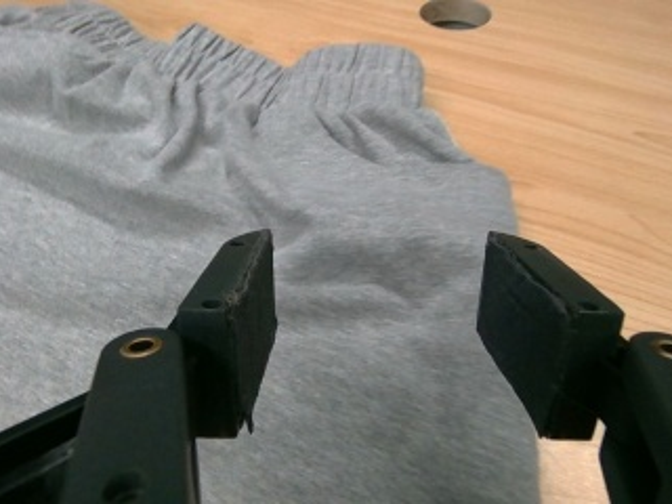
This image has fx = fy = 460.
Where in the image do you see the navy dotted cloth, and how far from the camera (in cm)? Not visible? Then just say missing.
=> missing
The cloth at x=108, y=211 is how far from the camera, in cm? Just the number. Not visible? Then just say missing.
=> 21.1
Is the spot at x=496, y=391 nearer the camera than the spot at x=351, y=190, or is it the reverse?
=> spot at x=496, y=391
